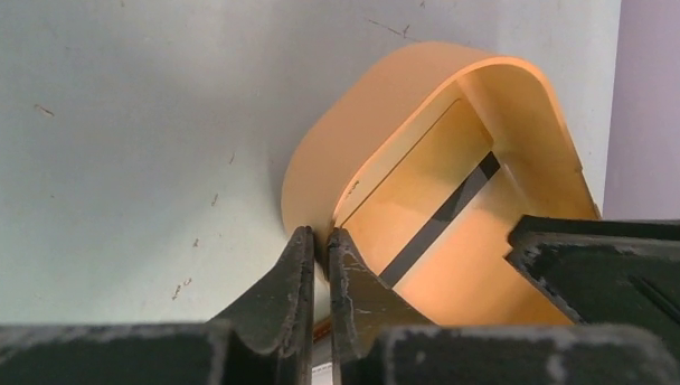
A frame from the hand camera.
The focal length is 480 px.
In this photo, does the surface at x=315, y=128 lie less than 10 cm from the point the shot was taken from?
No
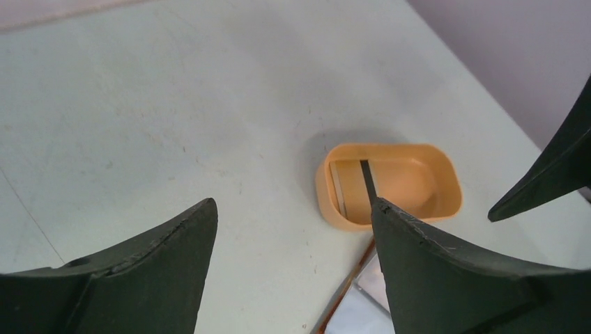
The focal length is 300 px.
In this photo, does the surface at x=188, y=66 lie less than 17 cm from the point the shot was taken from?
No
